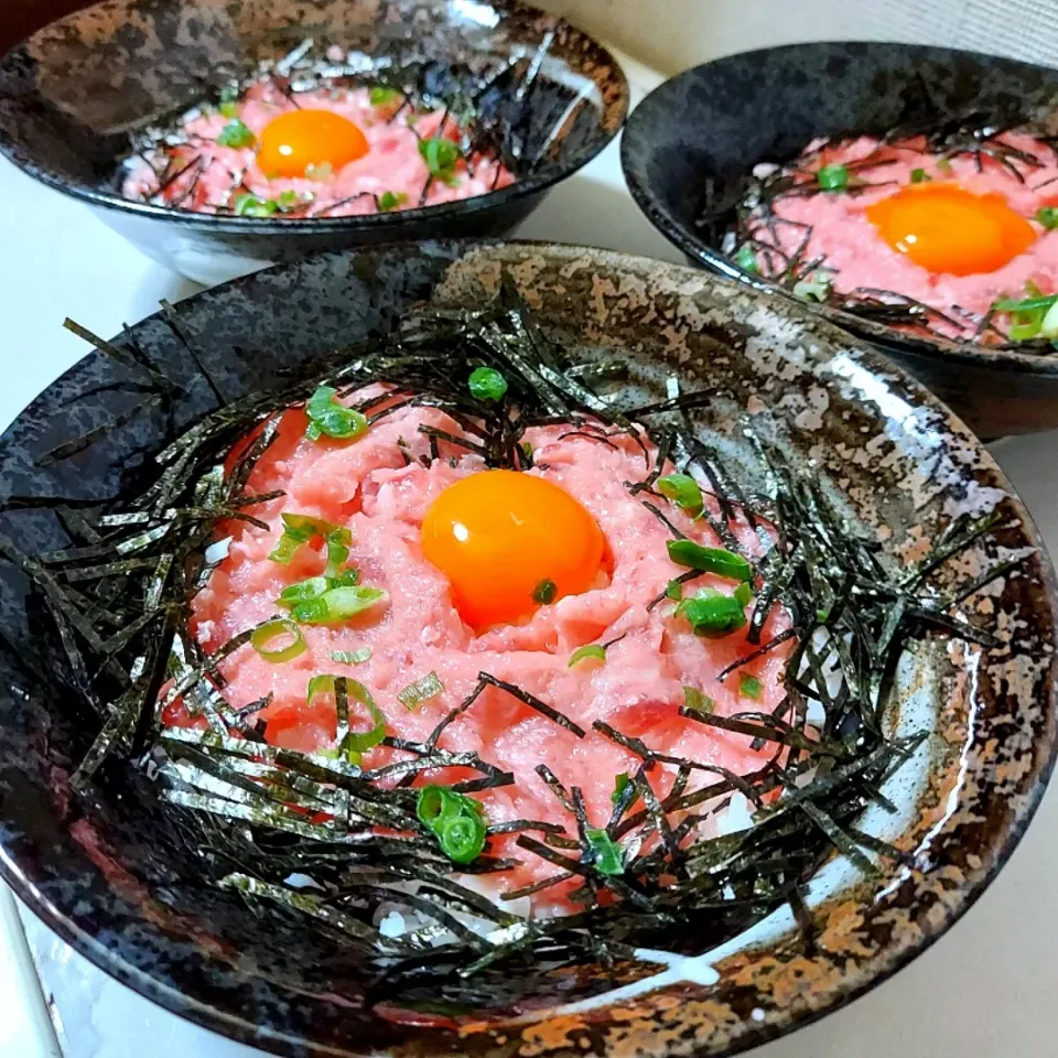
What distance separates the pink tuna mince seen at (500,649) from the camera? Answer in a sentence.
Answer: The z-distance from the camera to the pink tuna mince seen at (500,649) is 315 millimeters.
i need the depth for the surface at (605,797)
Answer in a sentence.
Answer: As far as I can tell, the surface at (605,797) is 296 millimeters from the camera.
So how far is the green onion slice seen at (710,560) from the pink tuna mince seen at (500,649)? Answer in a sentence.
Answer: The Euclidean distance from the green onion slice seen at (710,560) to the pink tuna mince seen at (500,649) measures 47 millimeters.
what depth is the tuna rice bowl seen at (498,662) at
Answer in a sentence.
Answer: Along the camera's viewing axis, the tuna rice bowl seen at (498,662) is 308 millimeters out.
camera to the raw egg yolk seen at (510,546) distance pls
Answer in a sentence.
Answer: The raw egg yolk seen at (510,546) lies at roughly 323 millimeters from the camera.
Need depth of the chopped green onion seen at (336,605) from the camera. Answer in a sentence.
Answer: The chopped green onion seen at (336,605) lies at roughly 315 millimeters from the camera.
